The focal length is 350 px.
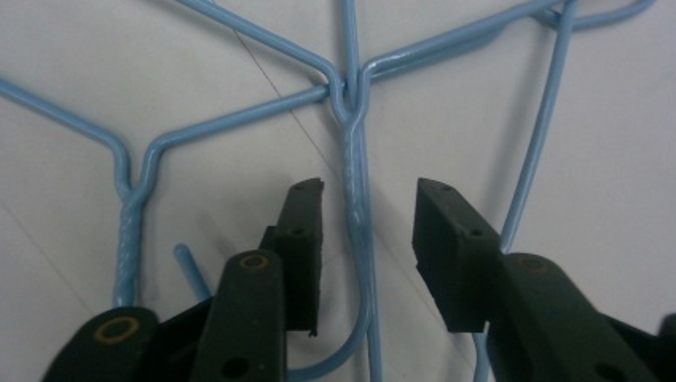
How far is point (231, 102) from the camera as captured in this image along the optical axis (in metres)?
0.118

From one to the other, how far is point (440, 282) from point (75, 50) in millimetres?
130

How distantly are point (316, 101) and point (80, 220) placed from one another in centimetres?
8.7

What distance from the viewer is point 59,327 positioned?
0.360 ft

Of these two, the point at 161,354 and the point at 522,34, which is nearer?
the point at 161,354

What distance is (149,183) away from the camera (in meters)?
0.112

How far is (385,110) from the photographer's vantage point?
5.00 inches

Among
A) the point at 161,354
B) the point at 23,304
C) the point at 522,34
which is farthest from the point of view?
the point at 522,34

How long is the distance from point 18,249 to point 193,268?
53mm

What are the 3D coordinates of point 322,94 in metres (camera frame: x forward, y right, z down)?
(0.122, -0.005, -0.034)

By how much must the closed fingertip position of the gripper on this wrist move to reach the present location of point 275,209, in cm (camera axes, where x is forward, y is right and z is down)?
(0.8, -3.0, 0.0)

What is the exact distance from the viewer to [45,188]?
10.9 centimetres

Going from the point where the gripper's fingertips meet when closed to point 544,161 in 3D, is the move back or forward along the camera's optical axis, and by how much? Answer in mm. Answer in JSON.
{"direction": "forward", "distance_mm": 26}

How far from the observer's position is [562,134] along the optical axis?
0.457 feet

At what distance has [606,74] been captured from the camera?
14.2 cm

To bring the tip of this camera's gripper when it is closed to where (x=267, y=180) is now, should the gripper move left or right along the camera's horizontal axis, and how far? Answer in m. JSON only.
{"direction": "left", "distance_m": 0.033}

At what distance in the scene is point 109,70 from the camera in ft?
0.368

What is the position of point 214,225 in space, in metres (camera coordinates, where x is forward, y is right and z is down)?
(0.118, -0.042, 0.012)

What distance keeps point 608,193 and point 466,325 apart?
115mm

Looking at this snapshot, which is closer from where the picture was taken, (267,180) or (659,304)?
(267,180)

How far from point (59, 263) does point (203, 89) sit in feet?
0.237

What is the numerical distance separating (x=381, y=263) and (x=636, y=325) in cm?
11.6

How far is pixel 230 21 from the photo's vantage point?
0.382ft

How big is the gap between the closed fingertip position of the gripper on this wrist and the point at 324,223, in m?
0.018

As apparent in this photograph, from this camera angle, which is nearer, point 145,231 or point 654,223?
point 145,231

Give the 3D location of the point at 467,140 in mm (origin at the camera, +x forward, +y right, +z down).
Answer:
(132, 50, -19)

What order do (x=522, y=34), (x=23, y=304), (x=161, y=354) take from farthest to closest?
1. (x=522, y=34)
2. (x=23, y=304)
3. (x=161, y=354)
